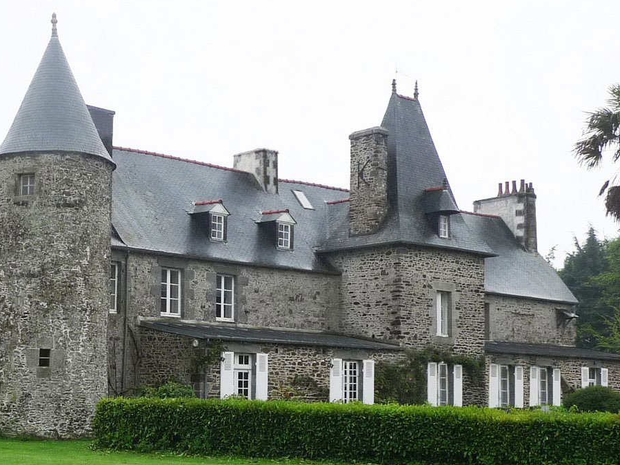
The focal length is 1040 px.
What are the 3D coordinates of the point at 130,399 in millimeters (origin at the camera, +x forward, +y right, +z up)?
(20499, -3541, -3303)

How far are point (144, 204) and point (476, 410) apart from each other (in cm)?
1404

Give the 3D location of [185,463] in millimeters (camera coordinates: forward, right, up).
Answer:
(17730, -2123, -3946)

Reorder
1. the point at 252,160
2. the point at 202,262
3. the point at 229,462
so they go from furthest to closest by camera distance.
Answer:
the point at 252,160 → the point at 202,262 → the point at 229,462

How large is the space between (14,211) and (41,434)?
5115 millimetres

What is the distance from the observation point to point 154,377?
2579 cm

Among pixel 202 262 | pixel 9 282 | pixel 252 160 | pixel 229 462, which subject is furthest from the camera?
pixel 252 160

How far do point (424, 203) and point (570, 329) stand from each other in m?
10.8

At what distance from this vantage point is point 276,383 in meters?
26.2

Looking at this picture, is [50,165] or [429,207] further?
[429,207]

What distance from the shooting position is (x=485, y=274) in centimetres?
3673

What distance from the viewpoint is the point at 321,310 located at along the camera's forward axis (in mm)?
31411

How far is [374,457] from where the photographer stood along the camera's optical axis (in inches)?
709

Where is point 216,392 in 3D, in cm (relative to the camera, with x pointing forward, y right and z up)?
(2506, -226, -386)

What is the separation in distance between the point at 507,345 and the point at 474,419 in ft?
61.3

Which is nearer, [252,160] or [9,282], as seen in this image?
[9,282]

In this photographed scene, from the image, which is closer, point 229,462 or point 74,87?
point 229,462

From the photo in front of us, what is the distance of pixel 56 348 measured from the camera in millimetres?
23241

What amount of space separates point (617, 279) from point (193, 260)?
29.8 metres

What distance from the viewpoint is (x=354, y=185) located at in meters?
32.1

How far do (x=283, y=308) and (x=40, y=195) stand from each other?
9.02m

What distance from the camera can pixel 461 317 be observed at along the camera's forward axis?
31.7m

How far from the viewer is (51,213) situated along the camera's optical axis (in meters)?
23.8
